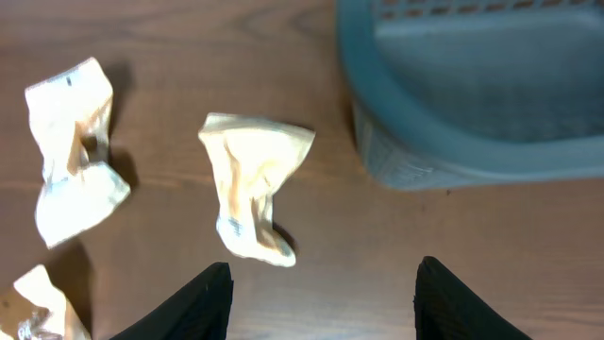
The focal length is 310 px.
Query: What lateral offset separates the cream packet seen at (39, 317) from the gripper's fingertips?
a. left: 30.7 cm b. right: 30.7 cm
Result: a
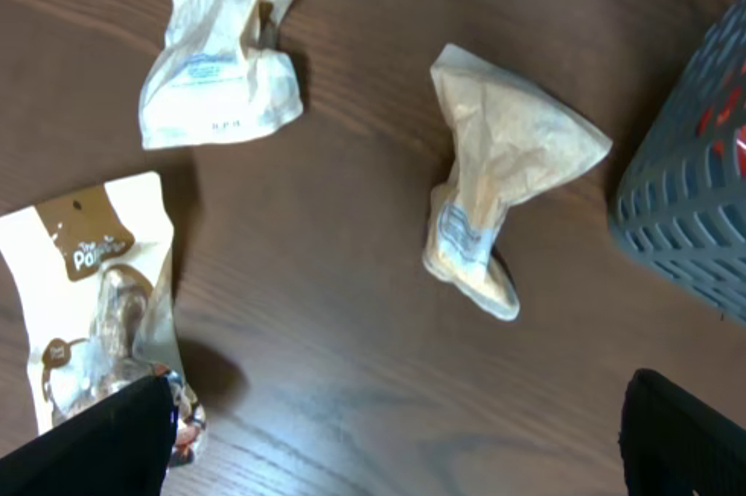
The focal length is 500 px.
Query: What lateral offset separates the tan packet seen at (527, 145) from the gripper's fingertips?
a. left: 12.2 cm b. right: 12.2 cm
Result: b
